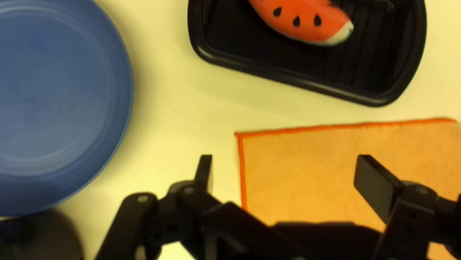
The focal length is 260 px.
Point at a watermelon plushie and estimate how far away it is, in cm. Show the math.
Location: (305, 21)
Opposite edges: (265, 22), (352, 22)
Apparent span = 352 - 265 = 87 px
Actual span ~ 8.5 cm
Depth = focal length * actual span / apparent span = 260 * 8.5 / 87 = 25.4 cm
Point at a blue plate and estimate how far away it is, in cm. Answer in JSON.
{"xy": [53, 83], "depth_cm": 29.6}
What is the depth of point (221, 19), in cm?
30.6
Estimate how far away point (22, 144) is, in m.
0.294
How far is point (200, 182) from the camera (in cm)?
12.5
